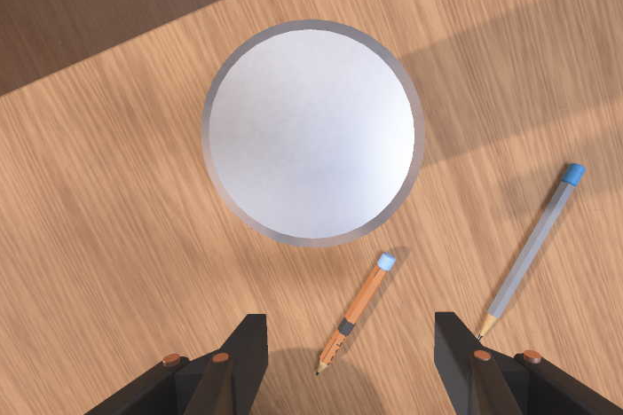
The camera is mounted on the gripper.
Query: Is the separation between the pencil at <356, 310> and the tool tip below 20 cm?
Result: yes
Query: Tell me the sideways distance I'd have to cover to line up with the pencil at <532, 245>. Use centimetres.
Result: right by 11.7
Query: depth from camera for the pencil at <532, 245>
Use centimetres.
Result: 21.7
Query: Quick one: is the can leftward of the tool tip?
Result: yes
